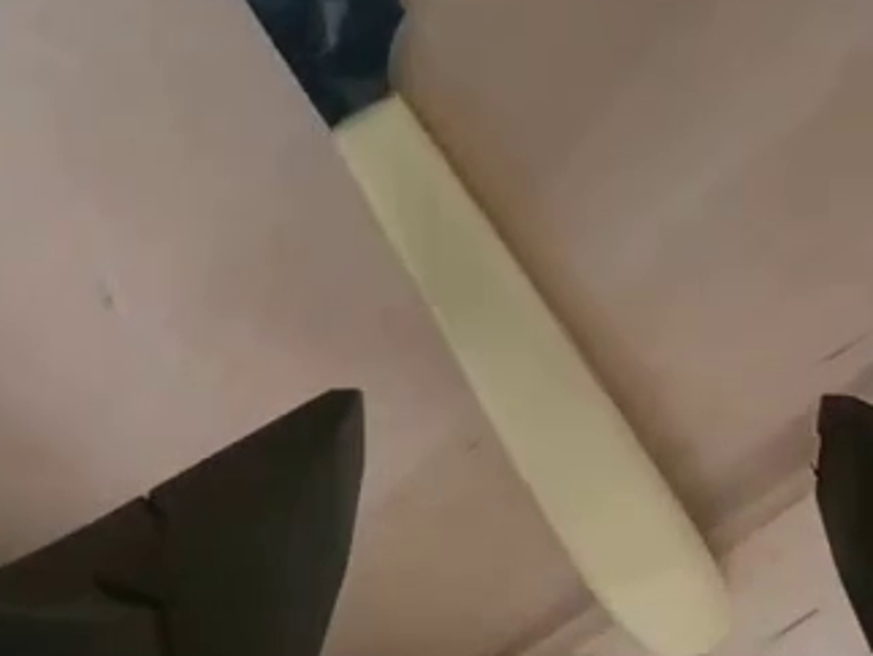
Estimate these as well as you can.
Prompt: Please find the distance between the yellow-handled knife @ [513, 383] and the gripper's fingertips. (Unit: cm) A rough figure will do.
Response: 2cm

